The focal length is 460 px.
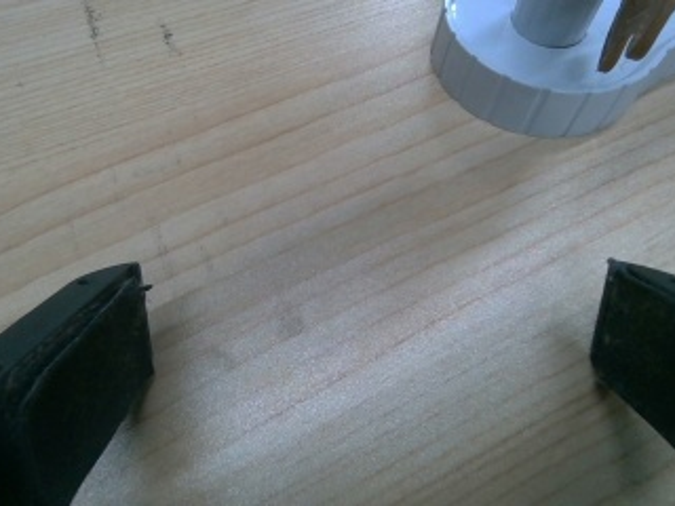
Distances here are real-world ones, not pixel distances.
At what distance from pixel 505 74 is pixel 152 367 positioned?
10.5 cm

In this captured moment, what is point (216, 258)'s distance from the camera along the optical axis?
0.343 feet

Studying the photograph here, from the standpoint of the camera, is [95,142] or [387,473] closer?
[387,473]

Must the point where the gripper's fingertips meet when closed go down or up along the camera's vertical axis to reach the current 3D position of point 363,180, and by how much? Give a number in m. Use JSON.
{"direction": "up", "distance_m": 0.026}

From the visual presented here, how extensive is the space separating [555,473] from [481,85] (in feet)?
0.295

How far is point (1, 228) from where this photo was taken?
10.7 centimetres

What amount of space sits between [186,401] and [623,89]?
12.3 centimetres

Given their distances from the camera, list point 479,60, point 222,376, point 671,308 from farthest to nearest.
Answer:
point 479,60 > point 222,376 > point 671,308

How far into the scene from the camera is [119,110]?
0.124m

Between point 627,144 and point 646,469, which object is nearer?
point 646,469

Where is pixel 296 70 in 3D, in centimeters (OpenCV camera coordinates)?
(-1.2, -5.3, 13.2)

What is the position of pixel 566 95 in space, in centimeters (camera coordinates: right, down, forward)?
(5.5, -3.8, 11.2)

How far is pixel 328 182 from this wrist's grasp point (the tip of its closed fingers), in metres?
0.026

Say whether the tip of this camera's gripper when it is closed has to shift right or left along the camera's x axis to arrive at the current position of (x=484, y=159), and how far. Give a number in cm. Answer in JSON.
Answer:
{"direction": "right", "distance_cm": 3.2}

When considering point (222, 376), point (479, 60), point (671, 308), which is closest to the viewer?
point (671, 308)

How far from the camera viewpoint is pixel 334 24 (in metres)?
0.141

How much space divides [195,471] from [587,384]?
79 mm

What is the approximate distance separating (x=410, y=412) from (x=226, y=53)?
11.1 centimetres

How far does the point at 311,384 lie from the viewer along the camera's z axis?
9.2cm

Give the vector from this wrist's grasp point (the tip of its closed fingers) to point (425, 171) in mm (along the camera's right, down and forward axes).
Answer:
(17, -28, 3)

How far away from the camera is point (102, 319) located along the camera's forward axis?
0.067m

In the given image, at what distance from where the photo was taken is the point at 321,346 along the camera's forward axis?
9.6 centimetres

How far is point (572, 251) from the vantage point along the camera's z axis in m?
0.107

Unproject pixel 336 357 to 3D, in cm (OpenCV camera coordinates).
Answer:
(0.0, 2.2, 9.5)

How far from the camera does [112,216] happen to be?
0.357ft

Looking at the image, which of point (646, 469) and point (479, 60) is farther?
point (479, 60)

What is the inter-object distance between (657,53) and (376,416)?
11.3cm
